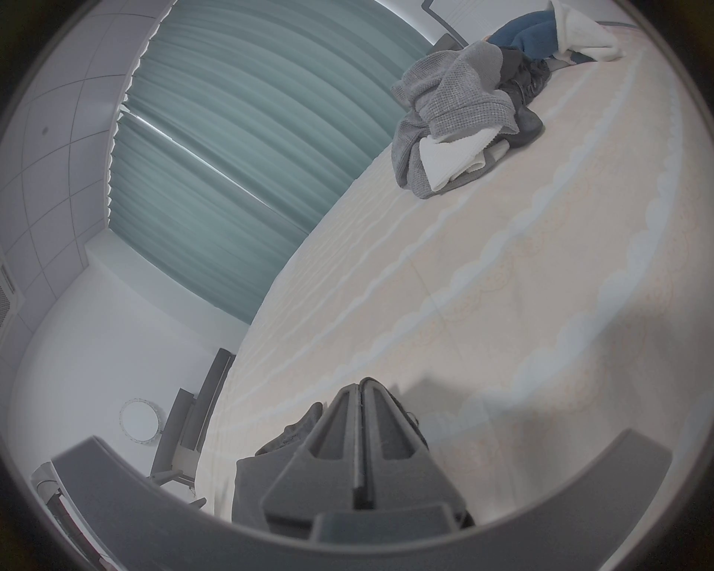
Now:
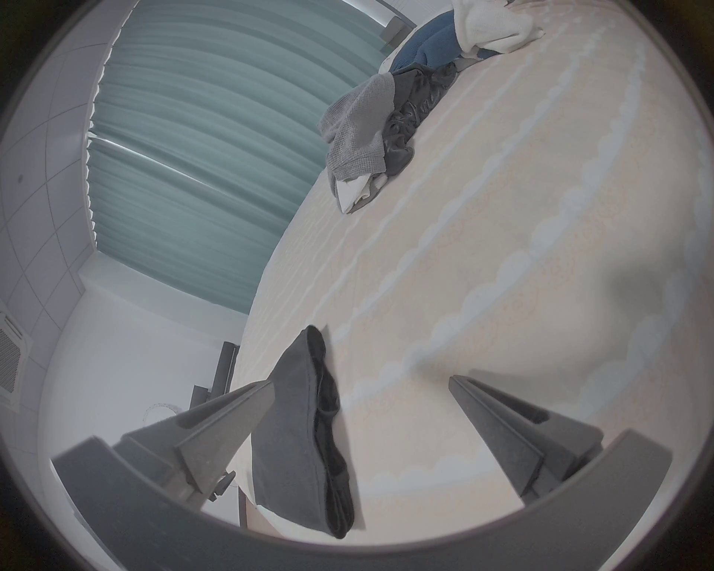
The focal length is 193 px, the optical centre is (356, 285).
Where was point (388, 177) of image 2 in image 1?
[511, 148]
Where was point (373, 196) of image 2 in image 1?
[488, 169]
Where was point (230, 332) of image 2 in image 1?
[228, 339]
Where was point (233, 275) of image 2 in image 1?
[241, 280]
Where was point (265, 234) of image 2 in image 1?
[282, 241]
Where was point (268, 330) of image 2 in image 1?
[274, 352]
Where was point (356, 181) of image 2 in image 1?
[472, 139]
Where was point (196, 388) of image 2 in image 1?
[182, 392]
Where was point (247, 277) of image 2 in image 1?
[255, 284]
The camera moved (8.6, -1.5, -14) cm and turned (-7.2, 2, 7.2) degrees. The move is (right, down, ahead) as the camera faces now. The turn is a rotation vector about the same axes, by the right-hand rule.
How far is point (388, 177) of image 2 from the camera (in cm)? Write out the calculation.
In image 1: (511, 148)
Lens distortion: too large to triangulate
Depth ≈ 26.8 cm
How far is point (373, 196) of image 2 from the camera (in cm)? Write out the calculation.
In image 1: (488, 169)
Lens distortion: too large to triangulate
Depth ≈ 28.1 cm
